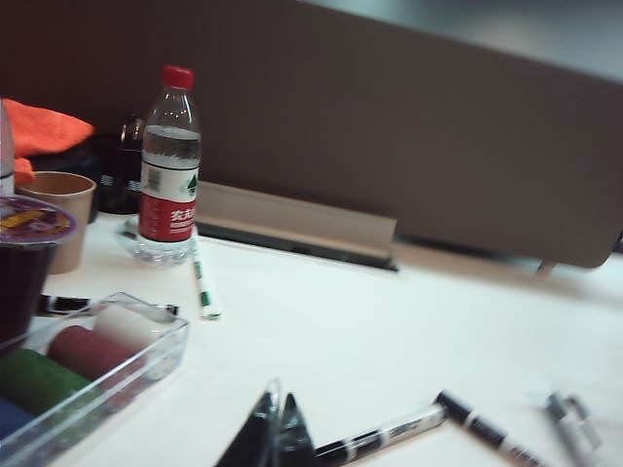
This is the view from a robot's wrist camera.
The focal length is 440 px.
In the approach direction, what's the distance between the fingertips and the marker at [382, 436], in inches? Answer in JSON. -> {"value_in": 6.3}
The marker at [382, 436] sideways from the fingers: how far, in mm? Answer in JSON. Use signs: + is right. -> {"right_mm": 56}
